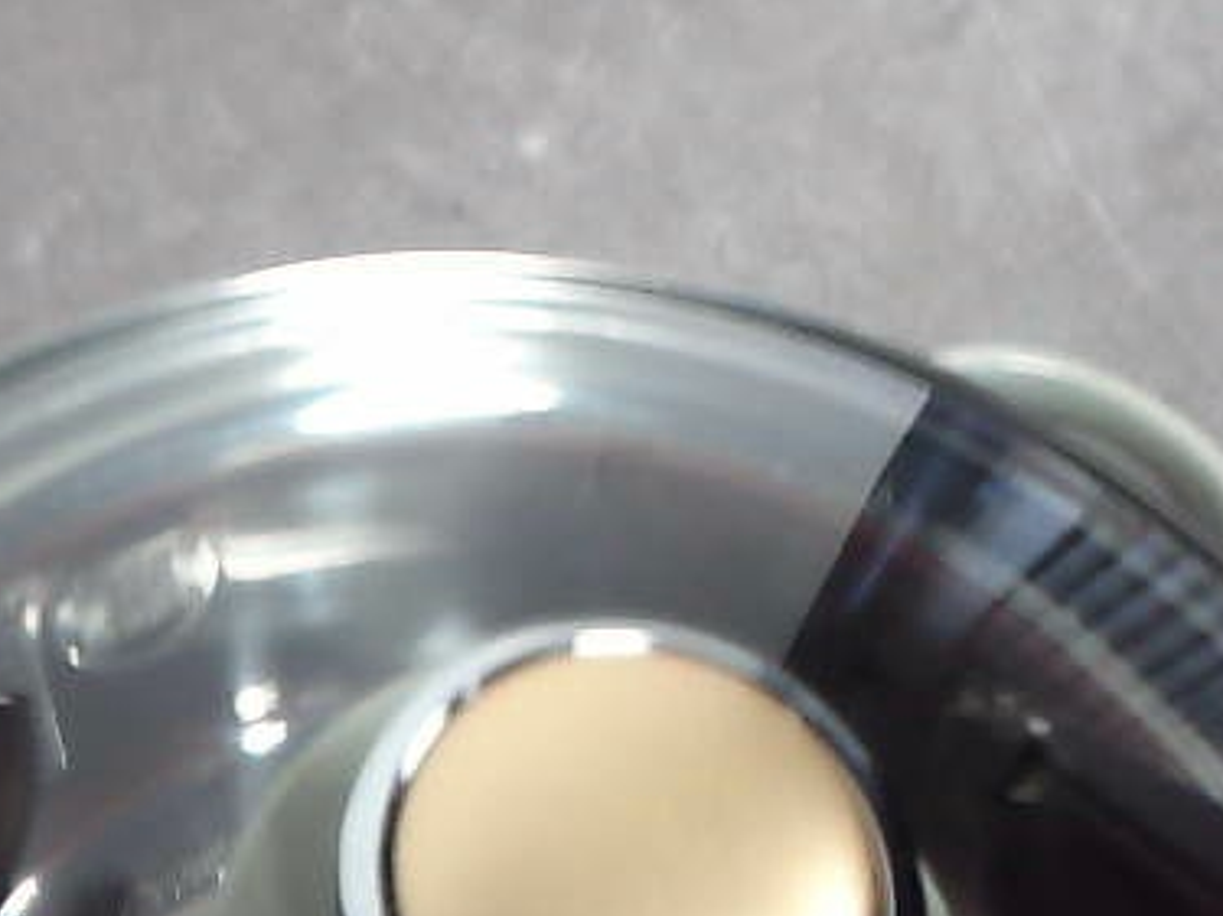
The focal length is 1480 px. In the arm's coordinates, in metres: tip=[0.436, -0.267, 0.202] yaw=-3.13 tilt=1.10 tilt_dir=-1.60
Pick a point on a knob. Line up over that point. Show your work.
Knob: pixel (618, 901)
Spot straight below the gripper: (493, 731)
Offset right in the picture ≈ 0.010 m
Offset up in the picture ≈ -0.020 m
Picture right, in the arm's axes = (cos(yaw), sin(yaw)) = (cos(-3.13), sin(-3.13)) = (-1.000, -0.012)
Picture up, in the arm's axes = (-sin(yaw), cos(yaw)) = (0.012, -1.000)
Move = offset right · picture right + offset up · picture up = 0.010 · (-1.000, -0.012) + (-0.020) · (0.012, -1.000) = (-0.010, 0.020) m
Goal = tip + move = (0.436, -0.267) + (-0.010, 0.020) = (0.426, -0.247) m
Distance to move = √((-0.010)² + 0.020²) = 0.022 m
Already lined up (within 0.02 m)? 0.022 ≥ 0.02, so no
